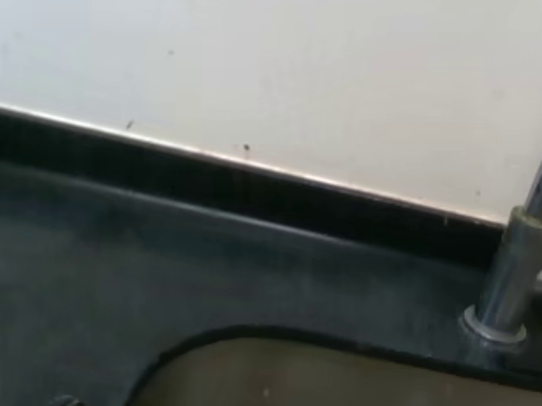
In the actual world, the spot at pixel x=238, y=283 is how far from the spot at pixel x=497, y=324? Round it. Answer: Close to 0.19 metres.
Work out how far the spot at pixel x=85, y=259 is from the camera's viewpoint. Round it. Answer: It's 0.41 metres away.
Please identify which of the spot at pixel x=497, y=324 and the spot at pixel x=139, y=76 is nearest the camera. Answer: I'd say the spot at pixel x=497, y=324.
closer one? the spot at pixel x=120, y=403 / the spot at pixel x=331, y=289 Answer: The spot at pixel x=120, y=403 sits closer.
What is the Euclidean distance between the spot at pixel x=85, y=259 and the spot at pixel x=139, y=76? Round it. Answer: I get 0.18 metres.
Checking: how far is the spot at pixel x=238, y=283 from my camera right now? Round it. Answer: The spot at pixel x=238, y=283 sits about 0.40 metres away.
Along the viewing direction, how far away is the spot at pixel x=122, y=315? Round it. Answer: Around 0.36 metres.
